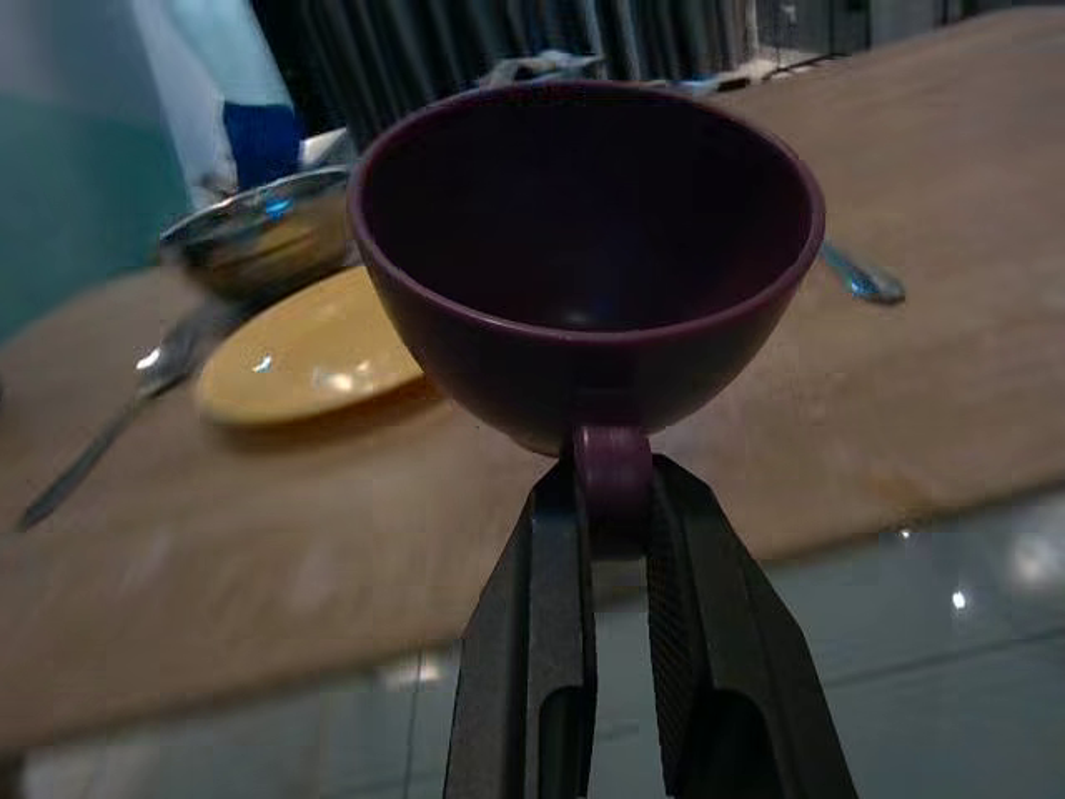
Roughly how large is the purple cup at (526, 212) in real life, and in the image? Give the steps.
True size ≈ 7.7 cm
Edges: (401, 123), (742, 367)
Size in the image = √((742 - 401)² + (367 - 123)²) = 419 px
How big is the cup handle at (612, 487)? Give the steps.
True size ≈ 1.9 cm
Edges: (612, 426), (612, 556)
Size in the image = 556 - 426 = 130 px
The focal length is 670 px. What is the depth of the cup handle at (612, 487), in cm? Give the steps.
Depth = focal length · true size / size in the image = 670 · 1.9 / 130 = 9.8 cm
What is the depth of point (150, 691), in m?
0.208
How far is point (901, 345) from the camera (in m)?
0.249
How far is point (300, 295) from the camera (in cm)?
44.4
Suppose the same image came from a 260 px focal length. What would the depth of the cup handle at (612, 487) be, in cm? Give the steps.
Depth = focal length · true size / size in the image = 260 · 1.9 / 130 = 3.8 cm
